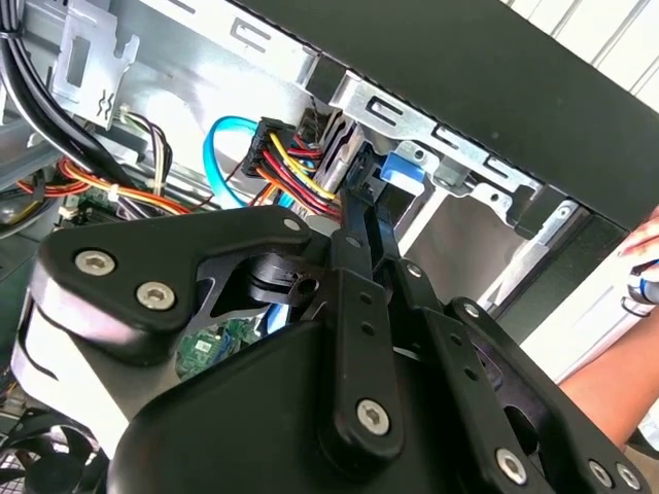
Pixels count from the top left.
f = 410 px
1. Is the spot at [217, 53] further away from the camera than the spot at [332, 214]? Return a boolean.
true
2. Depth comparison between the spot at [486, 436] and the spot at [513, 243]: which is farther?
the spot at [513, 243]
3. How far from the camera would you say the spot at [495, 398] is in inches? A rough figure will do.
approximately 3 inches
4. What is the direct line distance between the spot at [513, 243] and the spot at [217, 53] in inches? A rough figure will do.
approximately 9 inches
